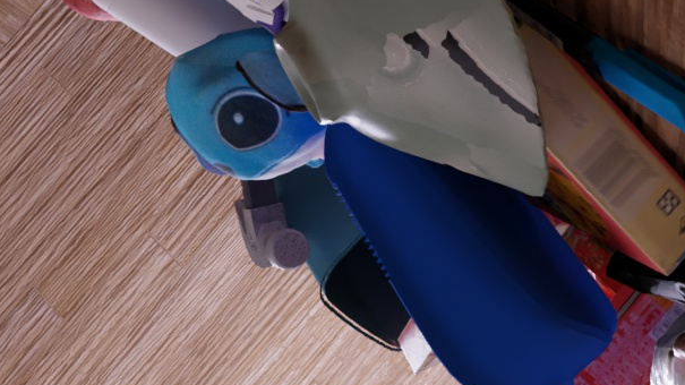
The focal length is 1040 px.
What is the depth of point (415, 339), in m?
0.854
